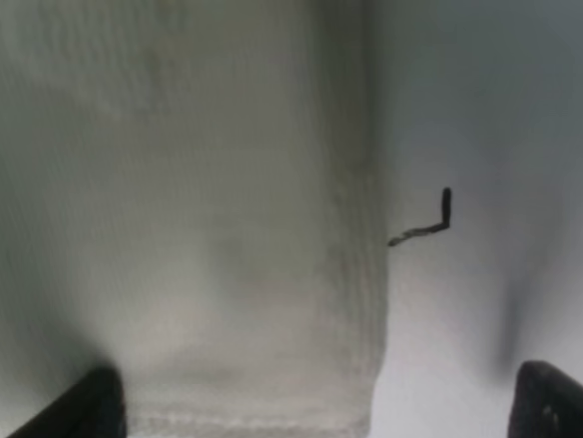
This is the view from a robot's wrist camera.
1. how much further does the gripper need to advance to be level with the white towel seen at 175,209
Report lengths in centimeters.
Still 1.3 centimeters.
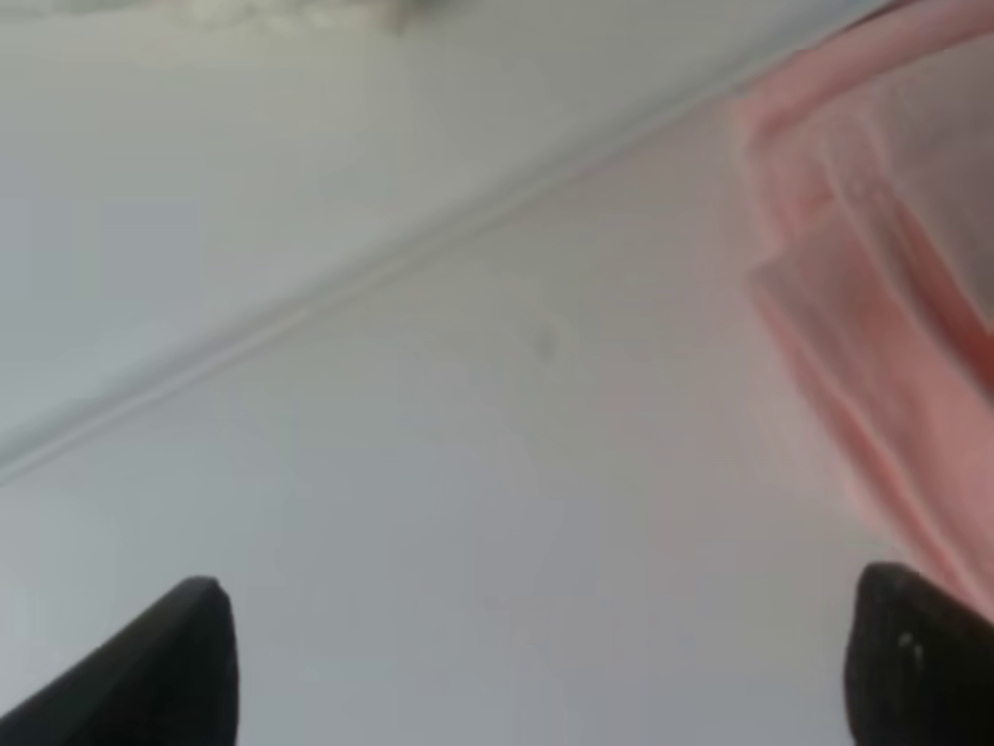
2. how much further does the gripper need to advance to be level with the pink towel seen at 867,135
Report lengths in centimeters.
Still 12.2 centimeters.
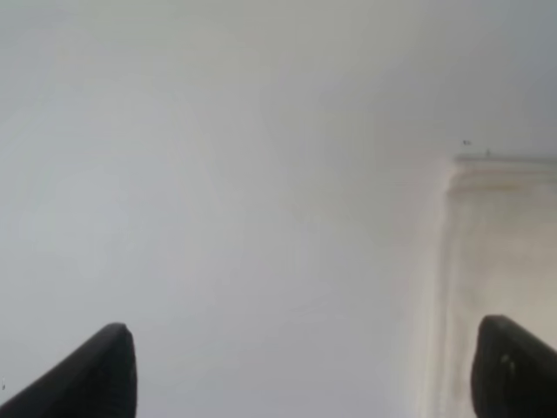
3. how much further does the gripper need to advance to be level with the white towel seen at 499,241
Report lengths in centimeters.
Still 7.0 centimeters.
